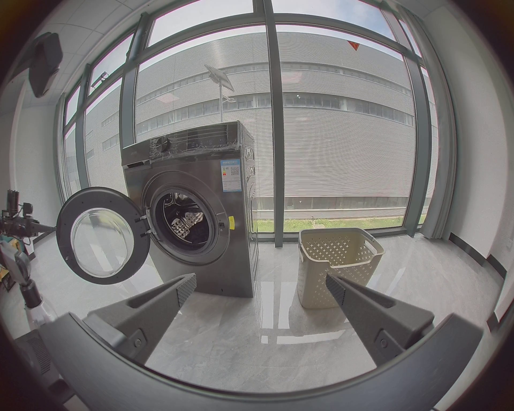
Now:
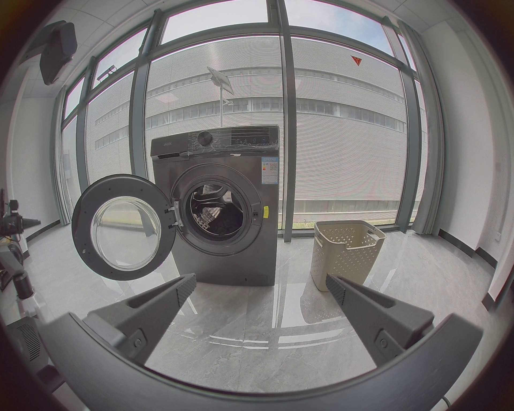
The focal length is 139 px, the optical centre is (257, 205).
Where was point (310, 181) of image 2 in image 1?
[303, 181]
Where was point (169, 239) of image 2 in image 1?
[143, 247]
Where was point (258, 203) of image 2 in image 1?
[222, 212]
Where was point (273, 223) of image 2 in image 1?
[242, 234]
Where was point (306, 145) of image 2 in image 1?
[297, 141]
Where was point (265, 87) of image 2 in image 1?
[251, 79]
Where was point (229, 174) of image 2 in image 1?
[190, 181]
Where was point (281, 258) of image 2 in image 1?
[268, 266]
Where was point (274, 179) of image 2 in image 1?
[237, 185]
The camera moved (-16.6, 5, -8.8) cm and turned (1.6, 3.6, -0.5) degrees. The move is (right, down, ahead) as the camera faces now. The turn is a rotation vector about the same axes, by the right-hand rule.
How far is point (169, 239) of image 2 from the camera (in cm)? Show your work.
In image 1: (143, 247)
Lens distortion: too large to triangulate
Depth by eye ≈ 57.8 cm
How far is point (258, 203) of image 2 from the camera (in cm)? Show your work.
In image 1: (222, 212)
Lens distortion: small
Corrected for the turn = (222, 212) rotated by (-1.6, -3.6, 0.5) degrees = (212, 216)
Shift in x = 212 - 258 = -46 px
Pixels from centre = 212 - 257 = -45 px
Depth = (focal length * move right - pixels from centre * move ahead) / shift = (139 * (-16.6) - (-45) * (-8.8)) / (-46) = (-2307.4 - 396) / (-46) = -2703.4 / (-46) = 58.8 cm
